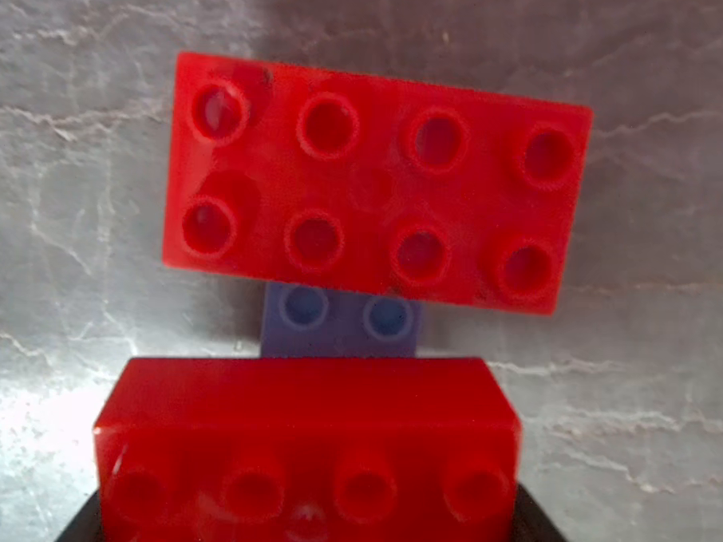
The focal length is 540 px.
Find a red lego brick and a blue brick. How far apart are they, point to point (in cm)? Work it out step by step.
Red lego brick: pixel (345, 180), depth: about 8.0 cm
Blue brick: pixel (318, 323), depth: about 10.2 cm
Offset in the image plane: about 2.4 cm
Depth offset = 10.2 - 8.0 = 2.2 cm
Distance = sqrt(offset in the image plane^2 + depth offset^2) = sqrt(2.4^2 + 2.2^2) = 3.3 cm
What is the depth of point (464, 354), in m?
0.128
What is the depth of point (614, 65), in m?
0.116
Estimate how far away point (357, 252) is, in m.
0.082
